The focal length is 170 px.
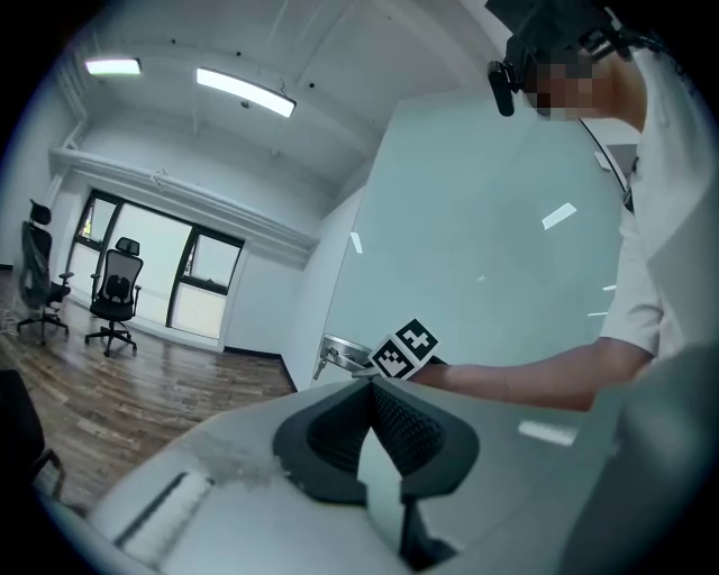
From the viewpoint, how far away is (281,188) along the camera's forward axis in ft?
7.368

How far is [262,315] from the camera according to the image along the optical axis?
92.54 inches

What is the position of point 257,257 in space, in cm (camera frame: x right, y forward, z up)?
(-157.3, 227.8, 47.5)

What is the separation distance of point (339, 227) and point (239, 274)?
1.616 metres

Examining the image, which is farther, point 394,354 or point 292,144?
point 292,144

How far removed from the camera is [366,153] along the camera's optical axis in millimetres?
1811

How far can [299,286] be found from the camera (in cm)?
262.3

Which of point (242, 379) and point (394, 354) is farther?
point (242, 379)

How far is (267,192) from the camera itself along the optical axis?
213.0 centimetres

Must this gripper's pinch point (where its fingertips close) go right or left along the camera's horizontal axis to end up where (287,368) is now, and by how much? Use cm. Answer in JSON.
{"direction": "left", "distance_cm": 107.4}

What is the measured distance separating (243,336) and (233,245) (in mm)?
1394

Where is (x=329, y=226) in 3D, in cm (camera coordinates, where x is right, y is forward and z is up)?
(-45.6, 221.8, 86.7)

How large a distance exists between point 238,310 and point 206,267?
856mm

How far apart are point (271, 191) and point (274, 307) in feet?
5.838

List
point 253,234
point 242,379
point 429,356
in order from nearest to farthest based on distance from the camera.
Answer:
point 429,356 < point 242,379 < point 253,234

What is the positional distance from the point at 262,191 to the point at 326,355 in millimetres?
2695

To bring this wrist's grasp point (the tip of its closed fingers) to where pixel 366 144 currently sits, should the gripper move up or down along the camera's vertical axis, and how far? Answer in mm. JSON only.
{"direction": "up", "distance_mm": 1831}

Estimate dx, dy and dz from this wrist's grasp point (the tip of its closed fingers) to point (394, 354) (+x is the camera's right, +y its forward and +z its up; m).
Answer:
(0.035, 0.111, -0.035)

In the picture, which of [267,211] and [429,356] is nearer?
[429,356]

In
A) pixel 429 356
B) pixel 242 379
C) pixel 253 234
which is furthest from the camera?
pixel 253 234

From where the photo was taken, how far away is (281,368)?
2209mm

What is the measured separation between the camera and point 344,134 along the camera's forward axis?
1584 millimetres

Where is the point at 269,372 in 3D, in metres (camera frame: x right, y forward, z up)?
(-1.271, 1.990, -1.125)

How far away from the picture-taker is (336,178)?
253.9 centimetres

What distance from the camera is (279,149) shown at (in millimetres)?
2026

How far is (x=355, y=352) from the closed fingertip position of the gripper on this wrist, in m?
0.337

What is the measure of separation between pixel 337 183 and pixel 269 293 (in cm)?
217.5
